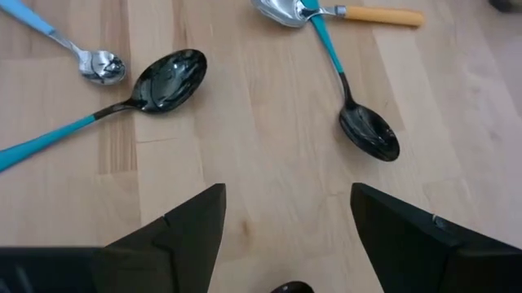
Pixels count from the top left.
**Reading the picture as a north-up map, is the black spoon near (169, 80) further south than the light-blue handle near (19, 151)?
(A) yes (B) no**
(B) no

**Dragging a cursor across the photo from the left edge to the right edge, which would it pass first, the light-blue handle near (19, 151) or the blue handle near (321, 28)?
(A) the light-blue handle (B) the blue handle**
(A) the light-blue handle

**To wedge a folded napkin into the gap between the black spoon near (169, 80) and the blue handle near (321, 28), which side of the blue handle near (321, 28) should it go against, from the camera's view: left or right?
(A) left (B) right**
(A) left

